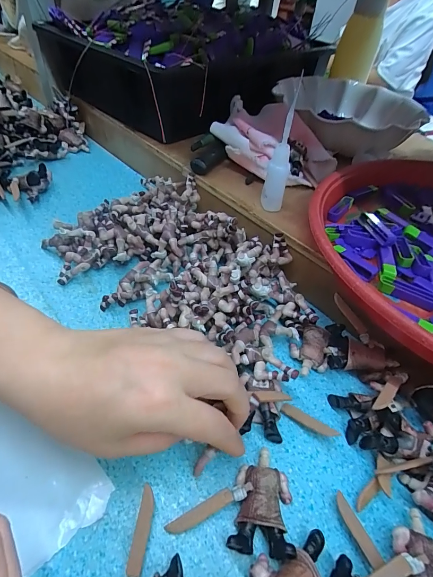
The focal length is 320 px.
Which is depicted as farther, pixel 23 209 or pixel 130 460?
pixel 23 209

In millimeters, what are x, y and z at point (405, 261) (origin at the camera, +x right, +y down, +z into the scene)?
(167, -24, 279)

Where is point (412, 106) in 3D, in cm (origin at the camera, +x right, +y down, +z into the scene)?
(29.9, -27.9, 48.6)

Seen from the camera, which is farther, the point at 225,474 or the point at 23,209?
the point at 23,209

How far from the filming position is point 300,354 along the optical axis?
28.1 centimetres

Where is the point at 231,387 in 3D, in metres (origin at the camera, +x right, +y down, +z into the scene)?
(0.009, 0.061, 0.194)

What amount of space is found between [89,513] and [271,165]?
1.070 ft

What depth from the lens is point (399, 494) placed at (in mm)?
223

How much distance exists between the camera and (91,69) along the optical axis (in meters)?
0.462

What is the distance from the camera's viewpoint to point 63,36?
1.446ft

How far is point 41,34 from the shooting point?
48.1 centimetres

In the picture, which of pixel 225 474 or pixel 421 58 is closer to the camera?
pixel 225 474

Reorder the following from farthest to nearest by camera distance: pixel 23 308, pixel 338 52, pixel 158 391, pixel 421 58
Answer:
pixel 421 58 → pixel 338 52 → pixel 23 308 → pixel 158 391

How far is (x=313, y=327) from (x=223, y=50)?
0.412m

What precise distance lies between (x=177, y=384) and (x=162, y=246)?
0.192m

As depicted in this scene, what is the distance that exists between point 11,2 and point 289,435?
1040 mm

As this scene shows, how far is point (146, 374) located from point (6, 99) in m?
0.601

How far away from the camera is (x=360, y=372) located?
0.917 feet

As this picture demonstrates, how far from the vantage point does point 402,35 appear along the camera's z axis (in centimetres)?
103.2

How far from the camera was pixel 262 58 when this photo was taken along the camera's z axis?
48.5 centimetres

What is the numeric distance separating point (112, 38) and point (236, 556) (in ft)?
1.971

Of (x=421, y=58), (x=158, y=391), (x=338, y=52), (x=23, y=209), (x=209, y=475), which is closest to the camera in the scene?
(x=158, y=391)

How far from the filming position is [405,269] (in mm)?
280
